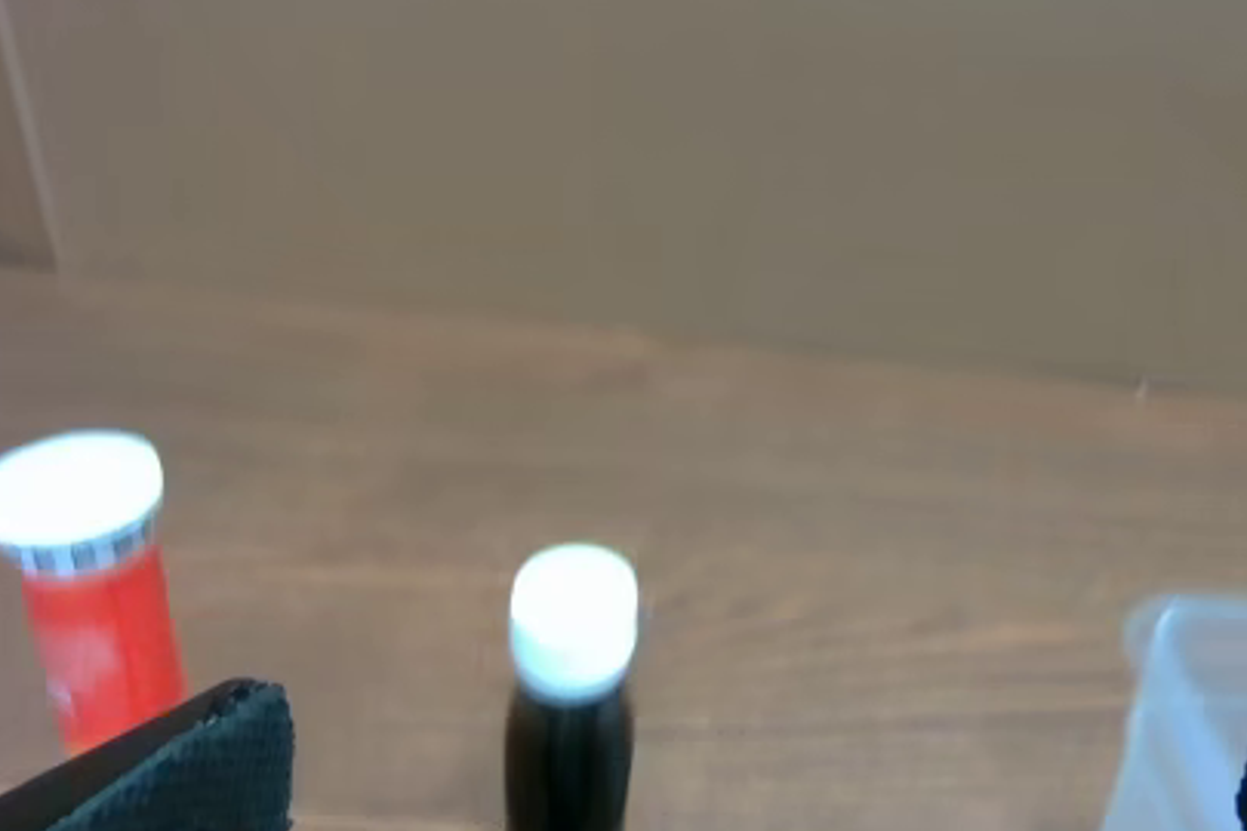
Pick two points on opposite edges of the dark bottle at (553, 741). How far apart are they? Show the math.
Actual size ≈ 3.0 cm
Edges: (506, 740), (632, 743)
Size in the image = √((632 − 506)² + (743 − 740)²) = 126 px
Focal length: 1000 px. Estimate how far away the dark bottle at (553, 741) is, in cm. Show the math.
Depth = focal length × actual size / size in the image = 1000 × 3.0 / 126 = 23.8 cm
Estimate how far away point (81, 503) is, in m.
0.210
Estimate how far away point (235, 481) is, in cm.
44.7
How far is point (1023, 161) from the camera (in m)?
0.576
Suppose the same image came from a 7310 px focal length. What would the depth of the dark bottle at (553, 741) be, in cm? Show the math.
Depth = focal length × actual size / size in the image = 7310 × 3.0 / 126 = 174.0 cm
